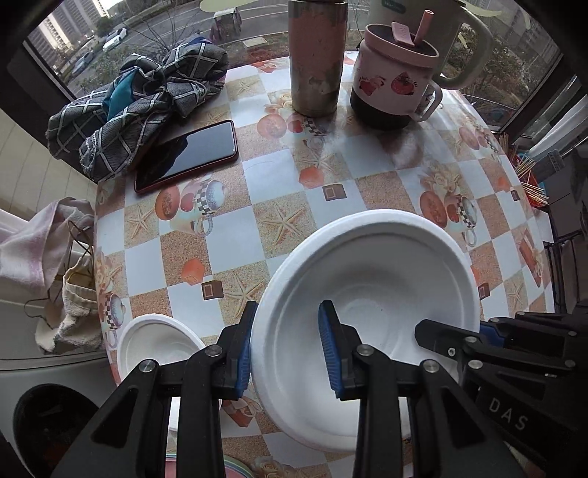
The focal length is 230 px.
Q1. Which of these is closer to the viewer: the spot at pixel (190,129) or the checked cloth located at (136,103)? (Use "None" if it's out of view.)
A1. The checked cloth located at (136,103) is closer to the camera.

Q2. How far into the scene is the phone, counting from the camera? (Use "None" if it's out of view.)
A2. Close to 0.268 m.

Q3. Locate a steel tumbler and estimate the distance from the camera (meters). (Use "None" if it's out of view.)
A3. (318,59), 0.188 m

